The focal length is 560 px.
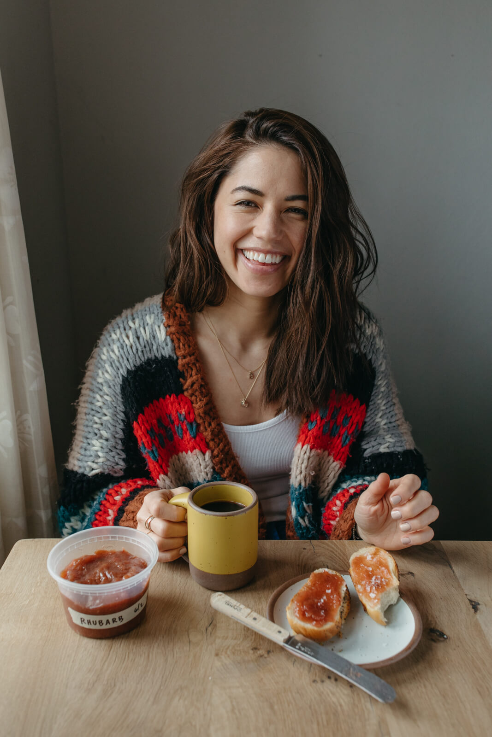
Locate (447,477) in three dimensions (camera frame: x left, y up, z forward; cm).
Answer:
(-74, -40, 206)

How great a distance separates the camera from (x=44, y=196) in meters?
1.55

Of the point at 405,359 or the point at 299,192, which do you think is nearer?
the point at 299,192

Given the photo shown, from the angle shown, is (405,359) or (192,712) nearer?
(192,712)

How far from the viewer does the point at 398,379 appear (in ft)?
6.51

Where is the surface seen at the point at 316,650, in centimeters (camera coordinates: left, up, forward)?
(-9, -36, 71)

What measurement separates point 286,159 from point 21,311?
2.11 feet

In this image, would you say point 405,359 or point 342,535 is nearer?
point 342,535

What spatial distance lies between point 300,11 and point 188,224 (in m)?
0.81

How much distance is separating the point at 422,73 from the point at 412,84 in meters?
0.04

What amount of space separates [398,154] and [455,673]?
1.50 meters

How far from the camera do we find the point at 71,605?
757 mm

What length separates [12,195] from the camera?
1.08m

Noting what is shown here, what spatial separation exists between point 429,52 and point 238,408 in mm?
1218

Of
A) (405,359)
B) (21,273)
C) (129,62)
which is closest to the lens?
(21,273)

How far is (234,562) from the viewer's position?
0.84 meters

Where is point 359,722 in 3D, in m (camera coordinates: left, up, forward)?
(-0.13, -0.41, 0.65)

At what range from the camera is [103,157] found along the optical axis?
1.70 meters

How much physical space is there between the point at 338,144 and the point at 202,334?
812 mm

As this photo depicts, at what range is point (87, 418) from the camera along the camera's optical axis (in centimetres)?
125

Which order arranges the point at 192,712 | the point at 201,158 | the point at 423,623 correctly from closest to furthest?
the point at 192,712 < the point at 423,623 < the point at 201,158

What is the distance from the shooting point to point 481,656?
0.75 m

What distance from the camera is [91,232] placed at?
1761mm
